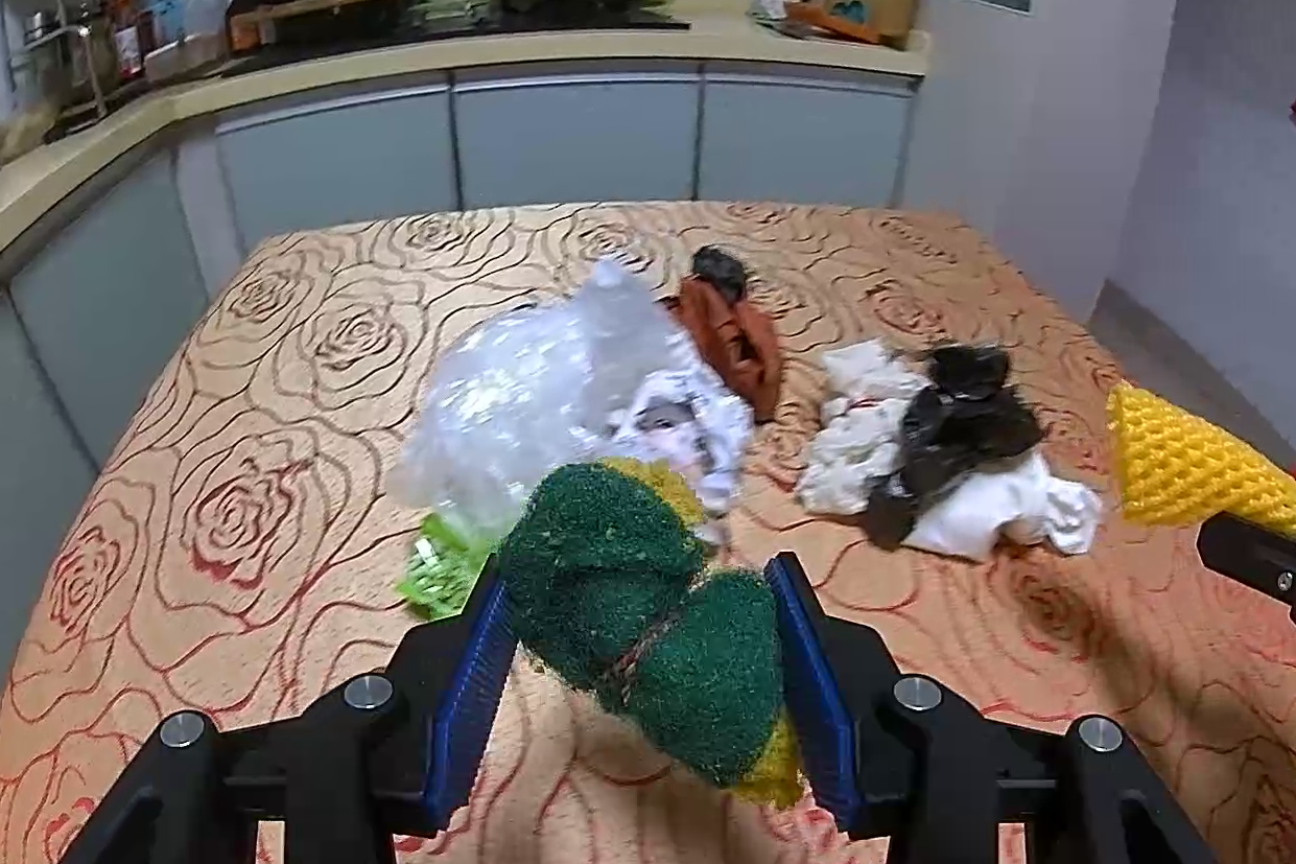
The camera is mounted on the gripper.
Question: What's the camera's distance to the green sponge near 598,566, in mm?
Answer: About 104 millimeters

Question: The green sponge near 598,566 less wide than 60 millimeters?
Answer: Yes

